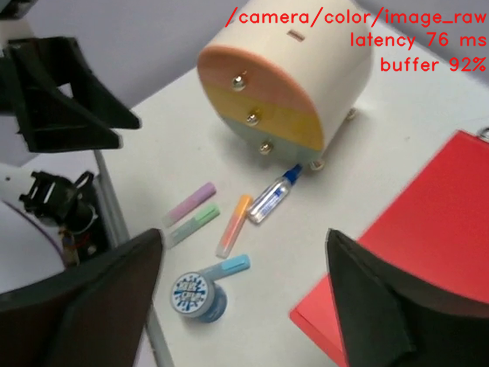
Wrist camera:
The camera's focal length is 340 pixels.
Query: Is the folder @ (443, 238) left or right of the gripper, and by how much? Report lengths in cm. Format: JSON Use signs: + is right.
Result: {"right_cm": 15.0}
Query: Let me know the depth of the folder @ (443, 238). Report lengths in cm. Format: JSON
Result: {"answer_cm": 26.6}
